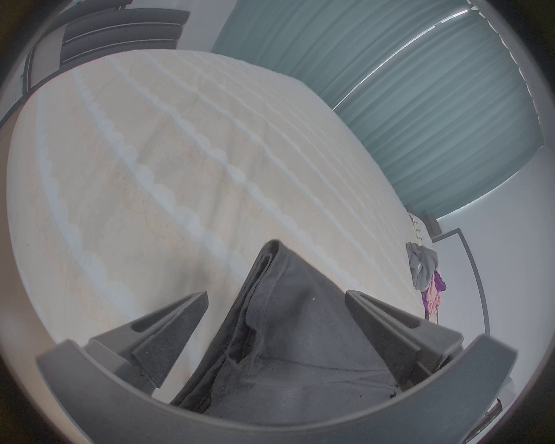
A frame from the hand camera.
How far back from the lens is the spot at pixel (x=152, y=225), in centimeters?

9.5 centimeters

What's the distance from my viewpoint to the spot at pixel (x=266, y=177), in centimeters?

18.9 centimeters

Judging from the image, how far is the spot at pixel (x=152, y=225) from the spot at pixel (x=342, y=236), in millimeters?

254 millimeters

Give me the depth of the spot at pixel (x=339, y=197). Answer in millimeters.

291 millimeters

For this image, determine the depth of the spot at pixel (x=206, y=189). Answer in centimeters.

13.4 centimeters

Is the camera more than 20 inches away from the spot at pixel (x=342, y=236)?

no

